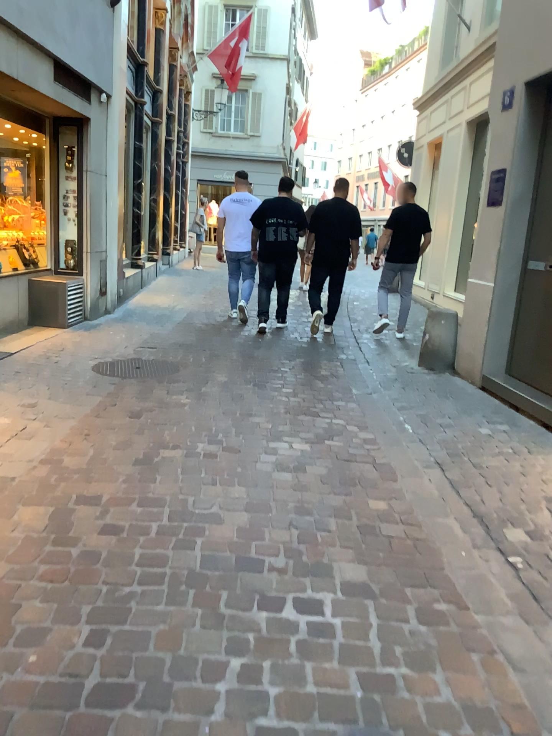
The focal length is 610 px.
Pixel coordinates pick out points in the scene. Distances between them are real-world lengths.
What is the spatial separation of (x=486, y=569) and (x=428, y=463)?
115cm

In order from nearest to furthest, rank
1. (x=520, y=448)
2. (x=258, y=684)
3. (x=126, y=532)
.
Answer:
1. (x=258, y=684)
2. (x=126, y=532)
3. (x=520, y=448)

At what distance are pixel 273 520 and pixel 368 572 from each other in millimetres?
498

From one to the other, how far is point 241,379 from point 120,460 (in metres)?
1.74

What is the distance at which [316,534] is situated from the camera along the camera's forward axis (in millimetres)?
2516

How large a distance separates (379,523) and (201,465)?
96 cm

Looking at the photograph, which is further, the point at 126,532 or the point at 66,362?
the point at 66,362

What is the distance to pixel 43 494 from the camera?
272 cm

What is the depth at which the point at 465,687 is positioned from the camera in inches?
68.3

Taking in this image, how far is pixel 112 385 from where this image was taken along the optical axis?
174 inches

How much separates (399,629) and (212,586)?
63 cm

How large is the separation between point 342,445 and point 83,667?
2189 millimetres

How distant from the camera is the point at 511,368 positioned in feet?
15.1

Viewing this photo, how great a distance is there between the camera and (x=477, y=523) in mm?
2729

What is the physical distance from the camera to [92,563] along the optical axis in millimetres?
2193

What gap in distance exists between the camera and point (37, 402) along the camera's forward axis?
4004 millimetres

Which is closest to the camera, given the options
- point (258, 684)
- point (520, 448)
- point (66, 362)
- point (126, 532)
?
point (258, 684)

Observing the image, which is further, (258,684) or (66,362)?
(66,362)

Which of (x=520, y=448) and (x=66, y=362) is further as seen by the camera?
(x=66, y=362)

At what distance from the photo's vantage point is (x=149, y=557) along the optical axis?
225 cm

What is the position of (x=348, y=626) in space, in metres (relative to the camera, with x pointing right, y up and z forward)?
(0.23, -0.84, 1.93)

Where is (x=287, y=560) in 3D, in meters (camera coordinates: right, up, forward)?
(0.05, -0.76, 2.30)

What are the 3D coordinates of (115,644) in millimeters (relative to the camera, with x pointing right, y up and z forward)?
(-463, -823, 1773)
